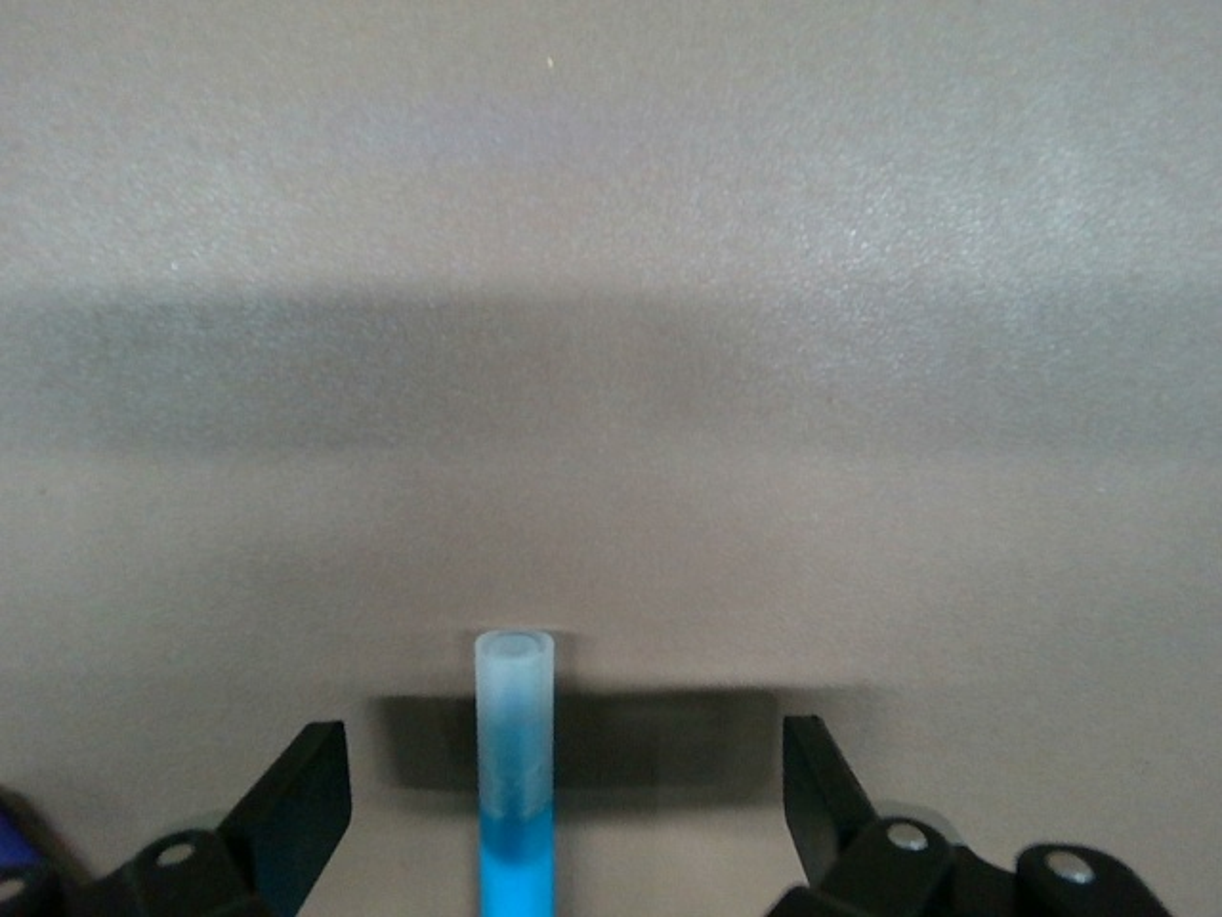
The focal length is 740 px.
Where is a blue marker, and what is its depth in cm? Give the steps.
Pixel: (516, 660)
Edges: (480, 773), (550, 773)
Size in pixels = 550 - 480 = 70 px
True size: about 1.4 cm
Depth = focal length * true size / size in pixels = 740 * 1.4 / 70 = 14.8 cm
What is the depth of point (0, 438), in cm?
14.4
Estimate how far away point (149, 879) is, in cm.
9.8
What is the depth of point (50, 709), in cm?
15.7
